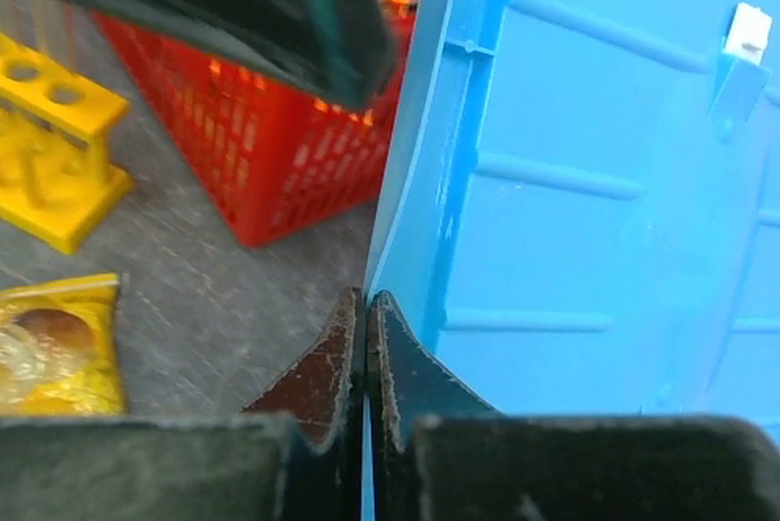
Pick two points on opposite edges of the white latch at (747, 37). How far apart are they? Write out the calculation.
Real span ≈ 1.6 cm
Edges: (741, 57), (758, 8)
Span in pixels = √((758 - 741)² + (57 - 8)²) = 52 px
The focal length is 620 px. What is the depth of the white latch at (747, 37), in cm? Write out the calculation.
Distance = focal length × real span / span in pixels = 620 × 1.6 / 52 = 19.1 cm
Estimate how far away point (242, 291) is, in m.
0.461
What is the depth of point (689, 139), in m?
0.193
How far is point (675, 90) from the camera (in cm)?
18.6
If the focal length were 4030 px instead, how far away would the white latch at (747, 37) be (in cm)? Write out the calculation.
Distance = focal length × real span / span in pixels = 4030 × 1.6 / 52 = 124.0 cm
